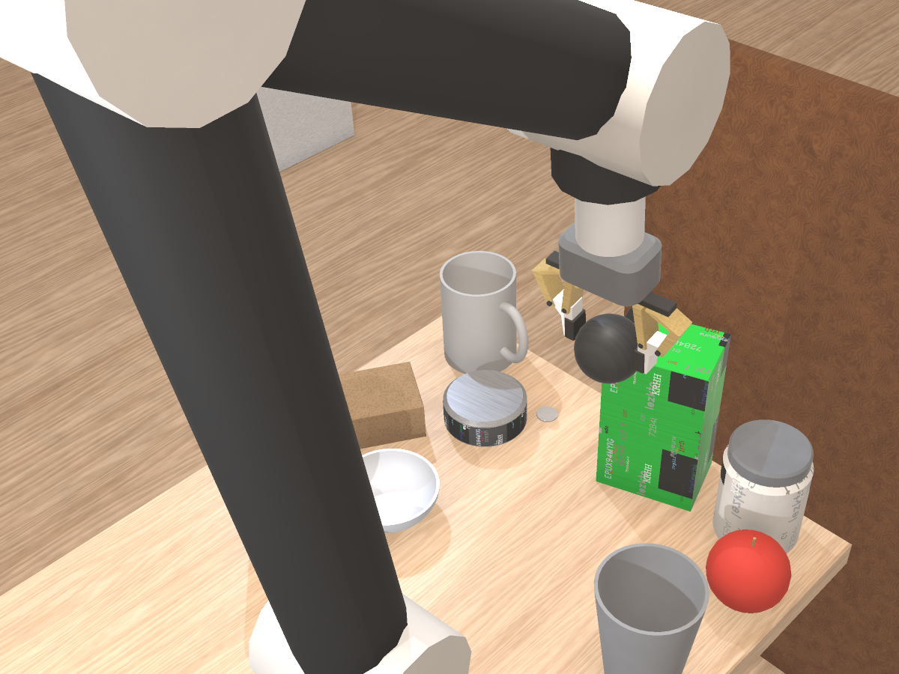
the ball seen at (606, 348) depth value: 88 cm
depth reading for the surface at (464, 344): 119 cm
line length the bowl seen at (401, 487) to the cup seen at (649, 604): 28 cm
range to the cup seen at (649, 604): 92 cm
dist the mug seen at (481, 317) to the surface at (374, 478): 20 cm
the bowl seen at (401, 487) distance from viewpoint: 109 cm
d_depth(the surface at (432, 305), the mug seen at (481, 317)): 134 cm
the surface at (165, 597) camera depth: 100 cm
